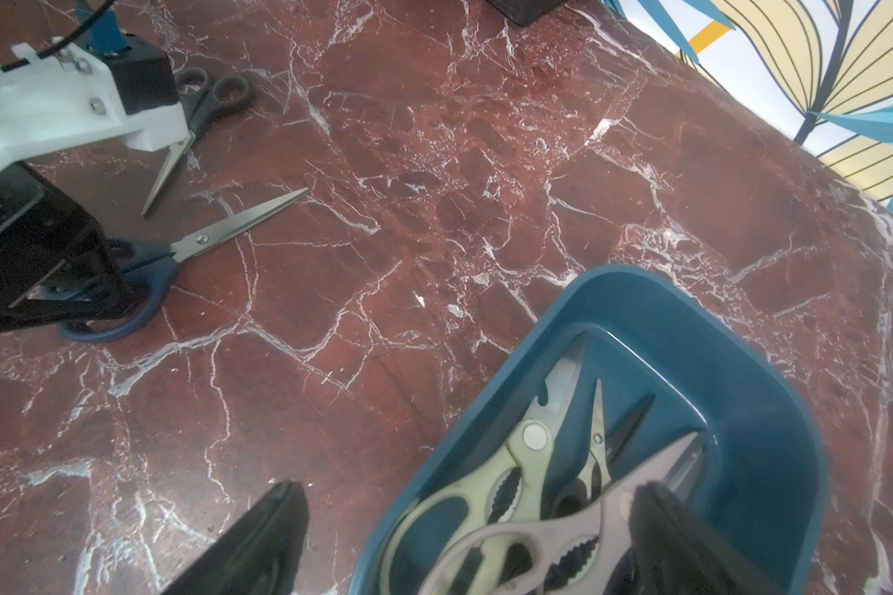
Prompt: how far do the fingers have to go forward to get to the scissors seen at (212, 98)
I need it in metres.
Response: 0.281 m

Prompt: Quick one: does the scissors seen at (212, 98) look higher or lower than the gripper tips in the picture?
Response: Higher

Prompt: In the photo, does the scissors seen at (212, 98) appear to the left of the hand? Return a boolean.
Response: True

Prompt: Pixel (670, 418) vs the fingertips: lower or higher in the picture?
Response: Higher

